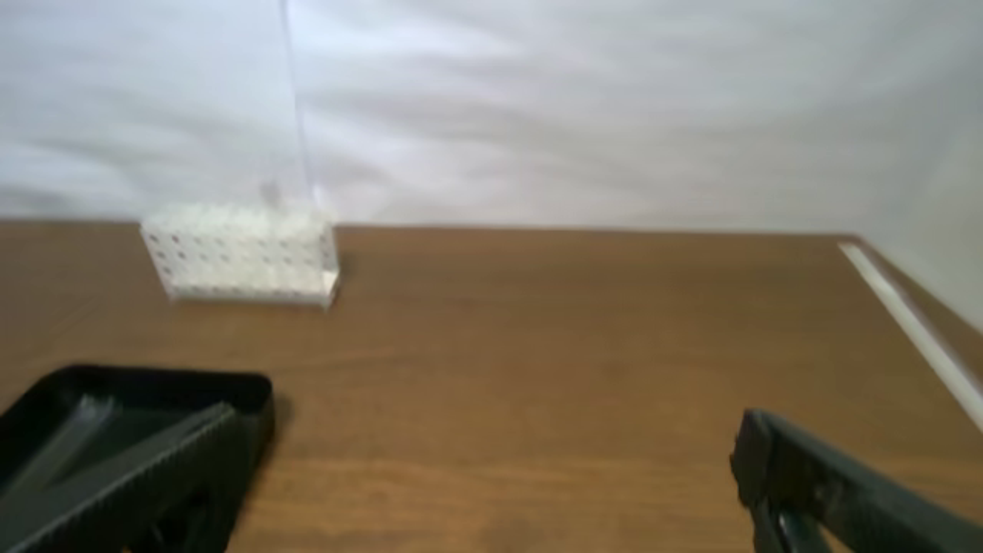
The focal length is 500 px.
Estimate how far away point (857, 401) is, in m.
0.45
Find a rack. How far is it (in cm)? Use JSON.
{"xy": [248, 252], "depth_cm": 51.2}
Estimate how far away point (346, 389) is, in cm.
44.5
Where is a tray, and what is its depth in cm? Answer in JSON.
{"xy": [154, 381], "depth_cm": 40.4}
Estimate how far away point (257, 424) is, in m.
0.37
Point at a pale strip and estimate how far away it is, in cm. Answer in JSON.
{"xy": [916, 332], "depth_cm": 53.6}
